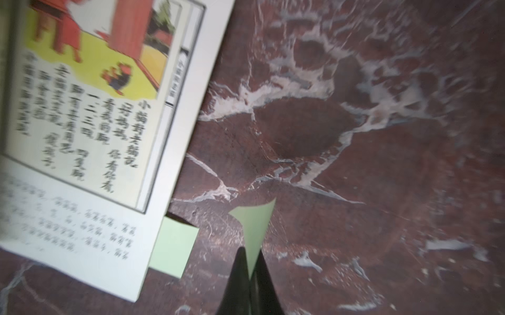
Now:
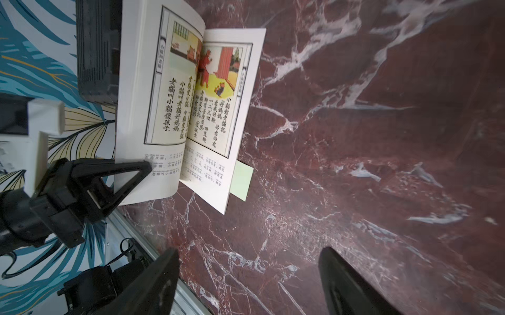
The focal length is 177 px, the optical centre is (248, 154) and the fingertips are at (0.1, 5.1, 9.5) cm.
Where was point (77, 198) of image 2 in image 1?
out of view
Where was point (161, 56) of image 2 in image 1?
out of view
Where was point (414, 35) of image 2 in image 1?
[378, 129]
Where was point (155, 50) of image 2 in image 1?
out of view
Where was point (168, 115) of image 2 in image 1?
out of view
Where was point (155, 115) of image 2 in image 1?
out of view
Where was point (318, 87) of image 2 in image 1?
[271, 151]
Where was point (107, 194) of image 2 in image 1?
out of view
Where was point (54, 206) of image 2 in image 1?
out of view
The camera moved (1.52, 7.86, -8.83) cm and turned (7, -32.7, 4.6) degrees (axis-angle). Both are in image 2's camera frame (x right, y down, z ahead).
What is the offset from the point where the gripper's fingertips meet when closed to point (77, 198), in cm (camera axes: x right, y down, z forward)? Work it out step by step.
In image 1: out of view, so can't triangulate
Depth by eye ~ 18.6 cm
Right of the camera ~ -18.0 cm
Down from the camera ~ 4.4 cm
From the fingertips = (right, down, depth) - fingertips = (-18.0, 4.4, 18.6) - (0.1, 5.1, 9.5) = (-18.1, -0.7, 9.1) cm
If I closed now, would that point be between the fingertips? no
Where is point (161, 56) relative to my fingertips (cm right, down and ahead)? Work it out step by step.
In image 1: out of view, so can't triangulate
Depth by eye ~ 22.6 cm
Right of the camera ~ -11.1 cm
Down from the camera ~ -11.7 cm
From the fingertips = (right, down, depth) - fingertips = (-11.1, -11.7, 22.6) - (0.1, 5.1, 9.5) = (-11.2, -16.8, 13.1) cm
If I closed now, would that point be between the fingertips? no
